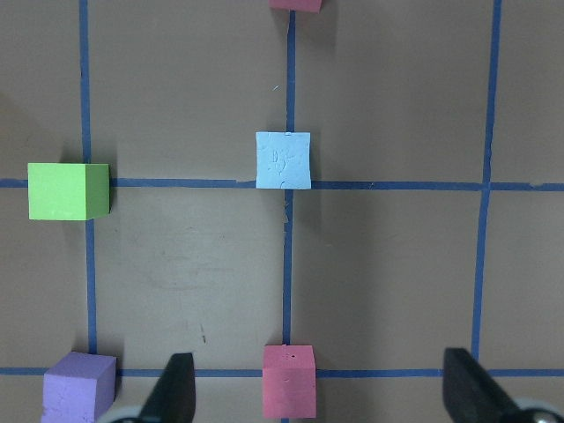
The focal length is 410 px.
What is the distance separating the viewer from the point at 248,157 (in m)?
0.490

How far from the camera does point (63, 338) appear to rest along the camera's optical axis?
506mm

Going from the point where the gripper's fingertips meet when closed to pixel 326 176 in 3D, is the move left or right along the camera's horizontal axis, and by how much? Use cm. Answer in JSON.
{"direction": "right", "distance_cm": 3.9}

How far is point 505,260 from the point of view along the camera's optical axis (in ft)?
1.668

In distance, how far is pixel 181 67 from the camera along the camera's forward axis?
1.569ft

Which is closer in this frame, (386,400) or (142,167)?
(142,167)

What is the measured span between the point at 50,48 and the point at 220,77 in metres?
0.198

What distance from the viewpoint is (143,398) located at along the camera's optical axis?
51.5cm

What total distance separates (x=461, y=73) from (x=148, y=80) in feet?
1.212

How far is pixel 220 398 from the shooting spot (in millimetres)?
518

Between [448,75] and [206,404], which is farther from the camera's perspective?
[206,404]

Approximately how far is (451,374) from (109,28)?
500 mm

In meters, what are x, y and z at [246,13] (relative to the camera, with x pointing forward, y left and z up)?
(0.474, 0.044, 0.231)

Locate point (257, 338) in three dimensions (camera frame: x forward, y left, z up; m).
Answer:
(0.511, 0.033, -0.157)

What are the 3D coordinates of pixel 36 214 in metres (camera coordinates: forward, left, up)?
(0.427, 0.259, -0.002)

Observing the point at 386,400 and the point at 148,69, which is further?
the point at 386,400

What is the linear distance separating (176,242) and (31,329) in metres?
0.211

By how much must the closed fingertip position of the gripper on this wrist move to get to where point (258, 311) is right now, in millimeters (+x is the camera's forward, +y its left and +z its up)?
(348, 44, -65)

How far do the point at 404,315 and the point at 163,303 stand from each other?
30.1 cm

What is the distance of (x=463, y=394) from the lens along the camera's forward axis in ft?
0.421

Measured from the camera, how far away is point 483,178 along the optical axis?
49.8 centimetres

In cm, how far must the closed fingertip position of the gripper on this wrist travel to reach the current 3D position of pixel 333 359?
38.2

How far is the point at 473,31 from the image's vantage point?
18.92 inches

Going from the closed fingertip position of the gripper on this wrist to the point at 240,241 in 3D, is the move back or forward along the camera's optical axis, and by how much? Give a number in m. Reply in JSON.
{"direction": "forward", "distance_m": 0.339}

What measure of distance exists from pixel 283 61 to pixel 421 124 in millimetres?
181
